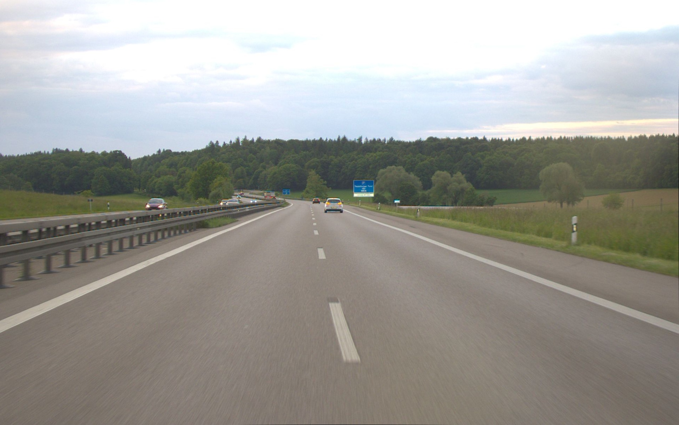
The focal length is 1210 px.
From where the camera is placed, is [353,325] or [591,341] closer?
[591,341]

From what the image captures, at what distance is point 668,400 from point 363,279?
12.3 metres

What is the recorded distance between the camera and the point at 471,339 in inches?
501

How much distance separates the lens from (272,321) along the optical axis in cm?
1440

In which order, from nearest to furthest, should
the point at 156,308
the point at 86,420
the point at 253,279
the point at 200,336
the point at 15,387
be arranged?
the point at 86,420 → the point at 15,387 → the point at 200,336 → the point at 156,308 → the point at 253,279

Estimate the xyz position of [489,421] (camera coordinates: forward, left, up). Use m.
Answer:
(8.16, -1.02, -1.43)

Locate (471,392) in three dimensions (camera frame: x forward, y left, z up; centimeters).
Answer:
(927, -103, -140)

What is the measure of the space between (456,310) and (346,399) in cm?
706

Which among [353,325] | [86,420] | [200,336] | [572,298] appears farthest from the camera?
[572,298]

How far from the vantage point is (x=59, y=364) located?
10.6 metres

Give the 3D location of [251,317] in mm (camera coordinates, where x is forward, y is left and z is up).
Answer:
(14714, 1038, -1318)

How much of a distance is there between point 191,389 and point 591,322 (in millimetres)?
6794

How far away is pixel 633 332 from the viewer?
1380cm

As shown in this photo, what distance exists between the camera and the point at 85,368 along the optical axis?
10.4 meters

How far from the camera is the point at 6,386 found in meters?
9.40

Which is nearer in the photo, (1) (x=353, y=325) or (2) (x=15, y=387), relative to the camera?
(2) (x=15, y=387)

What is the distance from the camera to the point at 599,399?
29.8 feet

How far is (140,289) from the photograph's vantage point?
18.7m

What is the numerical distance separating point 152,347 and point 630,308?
7663 mm

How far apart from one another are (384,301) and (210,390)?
7886mm

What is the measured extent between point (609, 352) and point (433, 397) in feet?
11.4

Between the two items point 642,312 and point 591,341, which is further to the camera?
point 642,312

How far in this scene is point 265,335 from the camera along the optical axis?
12902 millimetres
